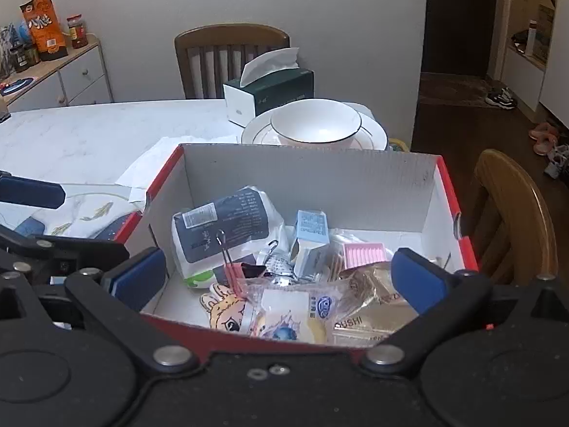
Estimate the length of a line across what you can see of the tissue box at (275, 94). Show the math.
Actual size ≈ 16.1 cm
Edge pixels: (226, 105), (313, 87)
Size in the image = √((313 − 226)² + (105 − 87)²) = 89 px
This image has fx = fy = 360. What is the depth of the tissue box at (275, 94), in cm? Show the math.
Depth = focal length × actual size / size in the image = 360 × 16.1 / 89 = 65.1 cm
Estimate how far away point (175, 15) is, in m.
1.243
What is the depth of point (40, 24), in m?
1.071
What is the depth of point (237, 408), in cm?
4.5
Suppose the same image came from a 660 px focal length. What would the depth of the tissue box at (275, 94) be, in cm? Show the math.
Depth = focal length × actual size / size in the image = 660 × 16.1 / 89 = 119.4 cm
